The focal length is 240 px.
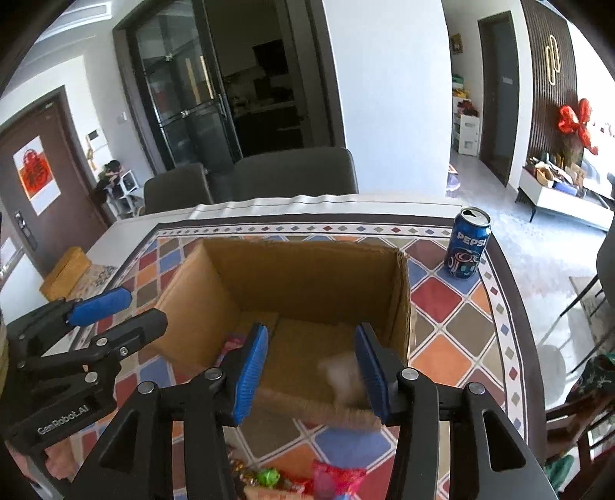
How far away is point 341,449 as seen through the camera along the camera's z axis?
0.206m

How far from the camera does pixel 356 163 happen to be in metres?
1.238

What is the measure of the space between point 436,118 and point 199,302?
4.316ft

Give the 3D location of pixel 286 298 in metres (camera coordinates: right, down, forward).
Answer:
(-0.032, 0.043, 0.305)

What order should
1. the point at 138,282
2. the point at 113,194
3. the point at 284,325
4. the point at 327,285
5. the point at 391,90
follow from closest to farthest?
the point at 327,285
the point at 284,325
the point at 138,282
the point at 391,90
the point at 113,194

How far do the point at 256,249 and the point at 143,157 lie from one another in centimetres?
199.9

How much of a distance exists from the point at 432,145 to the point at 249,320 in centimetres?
127.0

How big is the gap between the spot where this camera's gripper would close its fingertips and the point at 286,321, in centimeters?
21.5

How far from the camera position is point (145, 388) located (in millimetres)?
61

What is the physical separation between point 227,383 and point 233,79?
3.957m

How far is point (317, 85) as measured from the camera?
107.3cm

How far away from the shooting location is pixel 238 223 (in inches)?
22.79

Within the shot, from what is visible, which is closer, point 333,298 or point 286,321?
point 333,298

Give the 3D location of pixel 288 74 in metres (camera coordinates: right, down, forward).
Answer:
(-0.317, -2.660, 2.505)

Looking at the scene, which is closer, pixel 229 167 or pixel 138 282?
pixel 138 282

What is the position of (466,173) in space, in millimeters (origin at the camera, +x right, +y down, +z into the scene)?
(1791, -1049, 2147)

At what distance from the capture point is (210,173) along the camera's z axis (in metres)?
1.598

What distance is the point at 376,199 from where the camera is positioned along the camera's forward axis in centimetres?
56.1

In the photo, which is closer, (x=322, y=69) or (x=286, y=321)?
(x=286, y=321)

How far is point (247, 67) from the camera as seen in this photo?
8.057ft

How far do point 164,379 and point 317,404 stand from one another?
1.012ft

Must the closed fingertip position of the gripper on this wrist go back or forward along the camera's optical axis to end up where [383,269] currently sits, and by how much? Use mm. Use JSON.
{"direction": "forward", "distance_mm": 96}

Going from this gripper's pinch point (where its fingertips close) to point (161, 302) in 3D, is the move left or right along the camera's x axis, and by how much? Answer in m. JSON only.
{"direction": "left", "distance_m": 0.155}

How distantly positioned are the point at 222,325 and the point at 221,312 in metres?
0.018

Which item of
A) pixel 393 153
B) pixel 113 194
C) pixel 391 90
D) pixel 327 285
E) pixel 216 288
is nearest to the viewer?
pixel 327 285

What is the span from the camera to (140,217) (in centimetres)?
80.8

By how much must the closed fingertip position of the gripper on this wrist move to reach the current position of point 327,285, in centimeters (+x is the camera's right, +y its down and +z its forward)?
(1.8, -1.4, 13.4)
